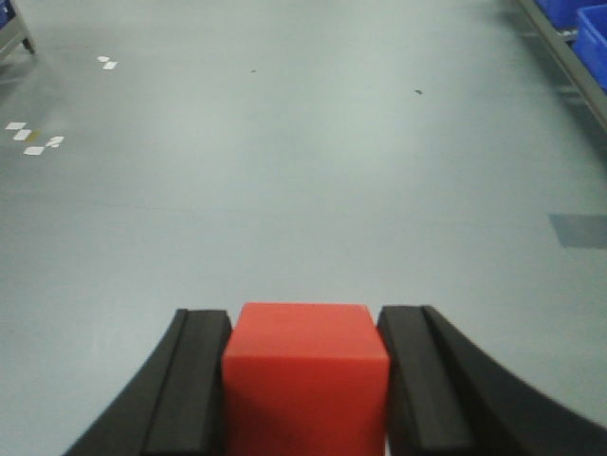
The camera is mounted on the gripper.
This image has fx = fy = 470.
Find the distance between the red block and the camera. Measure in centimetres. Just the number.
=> 10
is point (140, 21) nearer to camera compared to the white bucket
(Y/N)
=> white bucket not found
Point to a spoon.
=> not in frame
